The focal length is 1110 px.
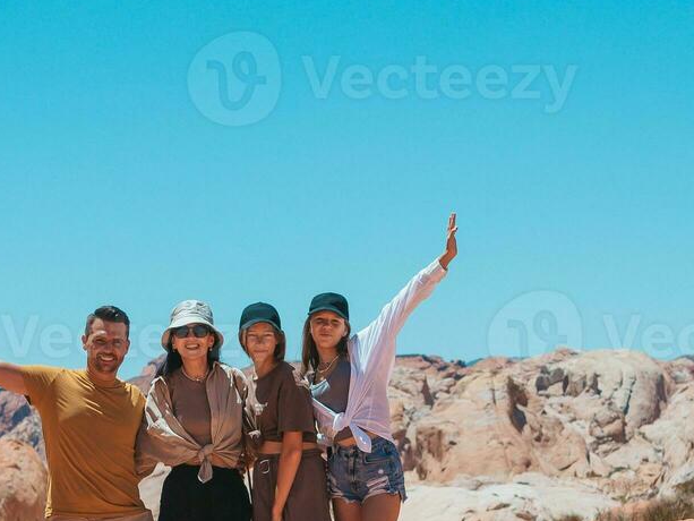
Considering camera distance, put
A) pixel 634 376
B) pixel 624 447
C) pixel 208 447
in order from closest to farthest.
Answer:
pixel 208 447 < pixel 624 447 < pixel 634 376

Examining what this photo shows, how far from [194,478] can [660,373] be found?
60.3m

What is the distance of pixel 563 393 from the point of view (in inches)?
2453

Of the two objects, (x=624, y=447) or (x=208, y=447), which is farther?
(x=624, y=447)

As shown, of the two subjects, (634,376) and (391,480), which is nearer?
(391,480)

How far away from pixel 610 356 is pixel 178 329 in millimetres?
60460

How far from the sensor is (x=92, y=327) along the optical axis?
5.73 metres

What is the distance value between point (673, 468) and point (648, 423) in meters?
22.9

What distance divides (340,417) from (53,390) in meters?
1.49

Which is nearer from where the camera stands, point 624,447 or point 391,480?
point 391,480

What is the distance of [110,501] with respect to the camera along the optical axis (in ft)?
18.1

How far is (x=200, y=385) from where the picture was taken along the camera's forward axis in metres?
5.77

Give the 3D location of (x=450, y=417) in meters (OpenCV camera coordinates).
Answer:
(3.67, 5.61, 39.42)

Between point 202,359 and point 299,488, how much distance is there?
85 centimetres

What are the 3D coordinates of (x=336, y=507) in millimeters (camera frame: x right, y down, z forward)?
(-55, 1341, 5930)

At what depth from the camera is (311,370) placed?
608cm

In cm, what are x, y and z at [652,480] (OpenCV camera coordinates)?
(920, 665, 3330)

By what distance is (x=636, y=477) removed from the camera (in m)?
36.4

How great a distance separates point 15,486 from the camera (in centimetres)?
2564

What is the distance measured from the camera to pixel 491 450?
37.8 m

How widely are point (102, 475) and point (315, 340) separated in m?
1.37

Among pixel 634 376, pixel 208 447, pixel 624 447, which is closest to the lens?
pixel 208 447

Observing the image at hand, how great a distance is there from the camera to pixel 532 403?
147ft
